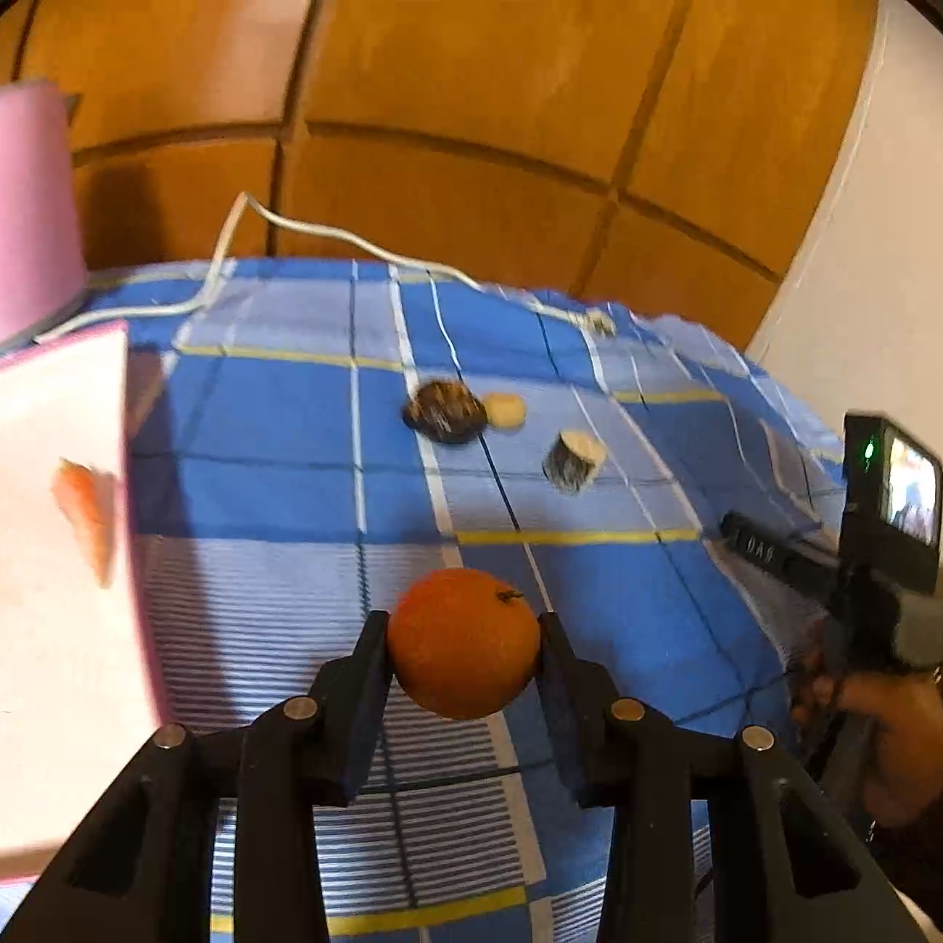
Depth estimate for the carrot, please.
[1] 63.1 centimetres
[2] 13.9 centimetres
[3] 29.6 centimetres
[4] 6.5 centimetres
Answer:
2
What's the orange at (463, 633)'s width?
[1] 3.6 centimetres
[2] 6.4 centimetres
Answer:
1
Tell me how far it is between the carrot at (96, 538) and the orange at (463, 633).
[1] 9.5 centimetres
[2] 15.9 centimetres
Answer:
2
